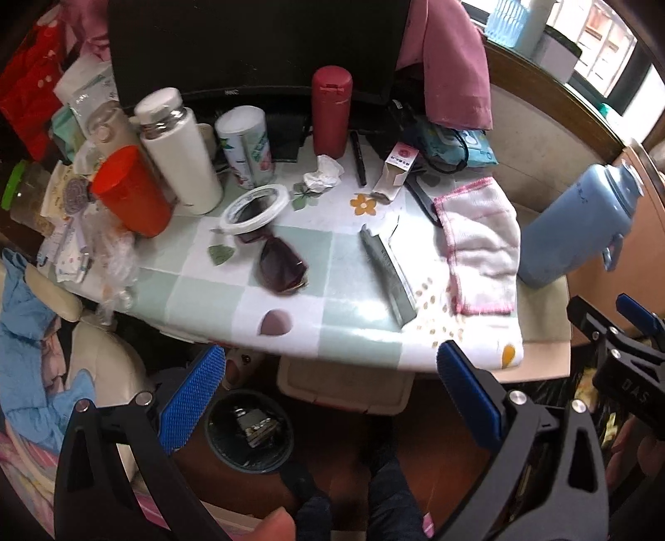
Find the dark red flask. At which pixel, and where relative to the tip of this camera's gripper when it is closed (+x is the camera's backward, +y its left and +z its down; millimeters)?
[331, 110], offset (-184, -2, -263)

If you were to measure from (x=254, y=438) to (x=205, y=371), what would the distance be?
0.88 metres

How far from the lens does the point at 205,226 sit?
0.35 m

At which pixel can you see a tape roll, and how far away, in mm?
[254, 207], 333 mm

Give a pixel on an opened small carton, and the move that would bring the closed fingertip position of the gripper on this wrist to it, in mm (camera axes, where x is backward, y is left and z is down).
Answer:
(395, 171), offset (-230, -98, -187)

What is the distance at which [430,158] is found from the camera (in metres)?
0.39

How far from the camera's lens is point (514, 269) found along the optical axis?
0.31 meters

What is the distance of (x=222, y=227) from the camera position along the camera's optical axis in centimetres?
31.2

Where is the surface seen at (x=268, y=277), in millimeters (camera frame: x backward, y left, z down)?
(-315, 79, 7)

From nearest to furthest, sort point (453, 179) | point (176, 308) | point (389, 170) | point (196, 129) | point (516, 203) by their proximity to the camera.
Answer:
point (196, 129) → point (176, 308) → point (389, 170) → point (453, 179) → point (516, 203)

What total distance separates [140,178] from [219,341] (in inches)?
9.56

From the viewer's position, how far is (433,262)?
34.6 cm

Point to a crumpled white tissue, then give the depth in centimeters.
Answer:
[324, 173], 38.1 centimeters

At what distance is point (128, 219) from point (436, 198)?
0.47 meters

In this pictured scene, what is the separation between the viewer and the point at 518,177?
0.54m

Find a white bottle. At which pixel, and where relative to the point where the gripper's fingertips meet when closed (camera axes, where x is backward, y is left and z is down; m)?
(183, 154), offset (-0.122, 0.180, -0.177)

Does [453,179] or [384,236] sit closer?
[384,236]

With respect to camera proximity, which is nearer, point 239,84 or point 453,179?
point 239,84

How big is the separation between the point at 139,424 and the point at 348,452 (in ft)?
3.43

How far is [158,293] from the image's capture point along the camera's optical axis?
307mm

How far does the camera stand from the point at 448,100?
0.30 meters

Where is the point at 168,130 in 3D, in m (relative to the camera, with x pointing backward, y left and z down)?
(-0.212, 0.183, -0.158)

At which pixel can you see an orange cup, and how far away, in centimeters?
(129, 192), 24.4 centimeters
